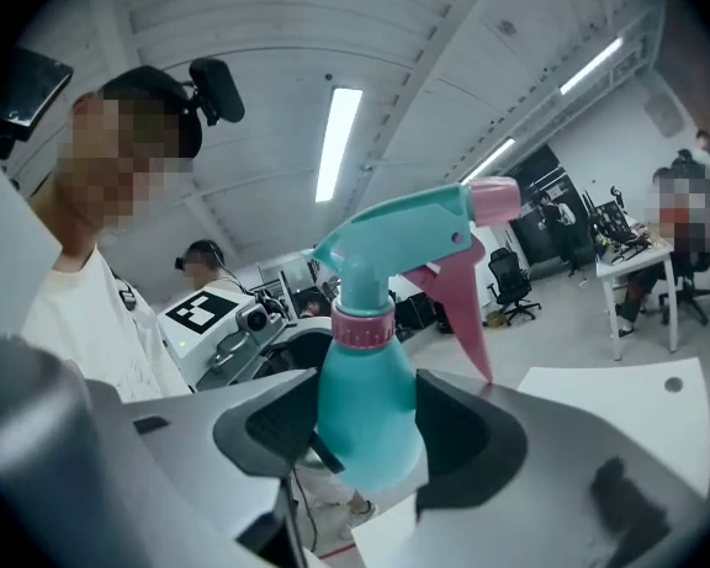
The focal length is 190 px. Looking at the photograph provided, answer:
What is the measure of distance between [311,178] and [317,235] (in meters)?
1.649

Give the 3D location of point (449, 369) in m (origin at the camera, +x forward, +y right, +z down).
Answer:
(2.261, 1.289, 1.186)

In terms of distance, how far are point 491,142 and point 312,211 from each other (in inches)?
127.40

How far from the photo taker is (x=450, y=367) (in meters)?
2.262

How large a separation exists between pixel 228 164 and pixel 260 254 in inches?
83.82

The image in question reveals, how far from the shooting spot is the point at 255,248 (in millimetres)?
3065

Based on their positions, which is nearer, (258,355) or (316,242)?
(258,355)

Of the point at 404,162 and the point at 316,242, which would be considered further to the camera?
the point at 316,242

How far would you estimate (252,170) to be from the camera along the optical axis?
1.570 meters

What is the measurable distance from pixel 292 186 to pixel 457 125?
2394mm

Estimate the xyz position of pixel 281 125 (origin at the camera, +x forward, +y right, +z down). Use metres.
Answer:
(1.243, -0.644, -1.344)

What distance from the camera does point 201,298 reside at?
5.87 inches

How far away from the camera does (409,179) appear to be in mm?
2933

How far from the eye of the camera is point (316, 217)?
9.853 feet

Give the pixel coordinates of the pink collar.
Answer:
[364,327]

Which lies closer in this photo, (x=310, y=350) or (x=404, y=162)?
(x=310, y=350)

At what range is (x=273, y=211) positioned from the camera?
2370 millimetres

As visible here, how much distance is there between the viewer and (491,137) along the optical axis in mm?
2134
